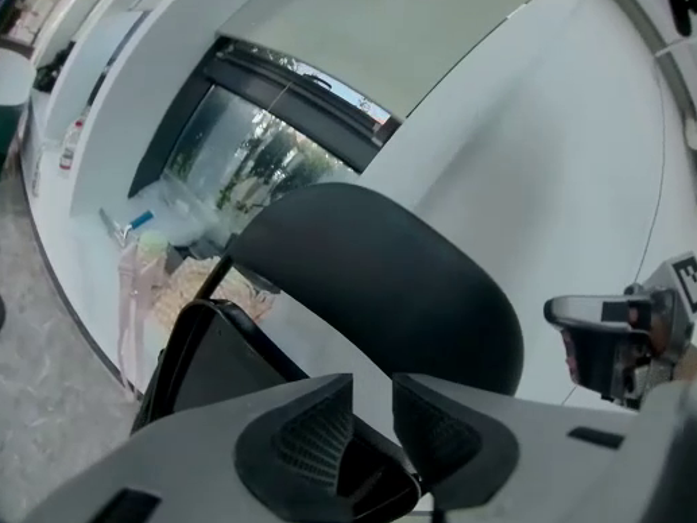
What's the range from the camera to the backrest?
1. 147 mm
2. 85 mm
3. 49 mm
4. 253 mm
4. 253 mm
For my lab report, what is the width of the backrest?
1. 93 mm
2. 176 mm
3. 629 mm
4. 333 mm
2. 176 mm
